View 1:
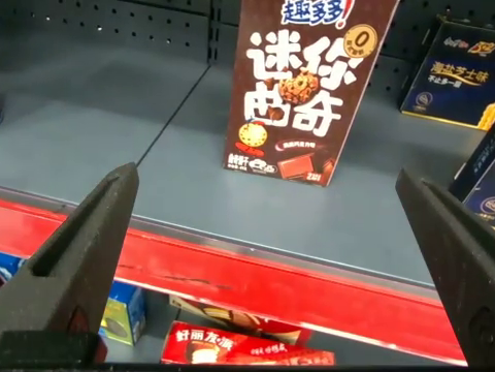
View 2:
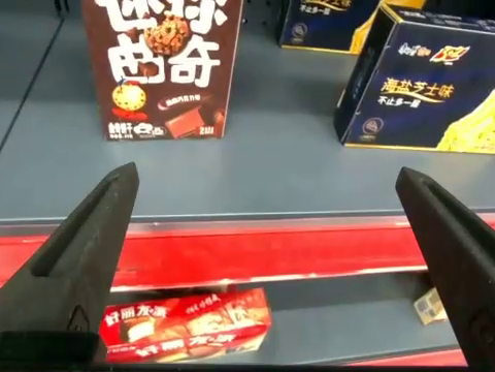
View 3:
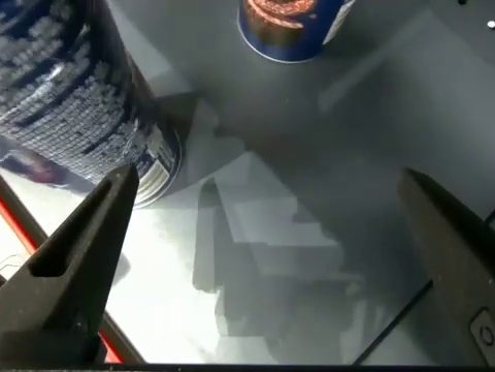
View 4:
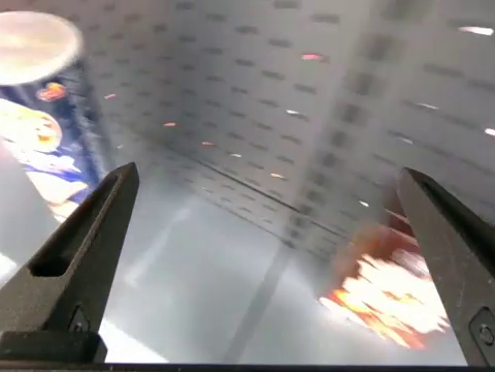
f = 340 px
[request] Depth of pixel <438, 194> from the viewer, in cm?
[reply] roughly 10.1 centimetres
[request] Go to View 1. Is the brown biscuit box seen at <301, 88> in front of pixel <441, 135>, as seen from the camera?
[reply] yes
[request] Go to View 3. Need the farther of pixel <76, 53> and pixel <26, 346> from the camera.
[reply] pixel <76, 53>
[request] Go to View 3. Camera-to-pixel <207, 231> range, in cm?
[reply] roughly 19.6 centimetres
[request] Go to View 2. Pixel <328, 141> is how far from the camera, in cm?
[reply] roughly 29.7 centimetres
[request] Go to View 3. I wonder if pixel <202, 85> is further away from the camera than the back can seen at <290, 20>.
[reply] yes
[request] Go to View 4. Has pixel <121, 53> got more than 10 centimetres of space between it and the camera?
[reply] yes
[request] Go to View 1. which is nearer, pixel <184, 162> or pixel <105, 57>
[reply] pixel <184, 162>
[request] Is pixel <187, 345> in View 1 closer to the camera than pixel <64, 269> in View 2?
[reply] no
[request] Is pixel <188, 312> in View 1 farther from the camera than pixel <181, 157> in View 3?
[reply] yes
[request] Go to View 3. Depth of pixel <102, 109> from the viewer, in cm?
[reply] roughly 10.9 centimetres
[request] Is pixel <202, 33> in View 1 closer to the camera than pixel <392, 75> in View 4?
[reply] no
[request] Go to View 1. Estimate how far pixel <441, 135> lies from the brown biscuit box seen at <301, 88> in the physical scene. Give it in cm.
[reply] roughly 24.1 centimetres
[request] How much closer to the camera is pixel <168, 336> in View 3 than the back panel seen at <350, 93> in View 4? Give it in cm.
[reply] 4.3 centimetres
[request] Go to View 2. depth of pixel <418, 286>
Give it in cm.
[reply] roughly 70.9 centimetres
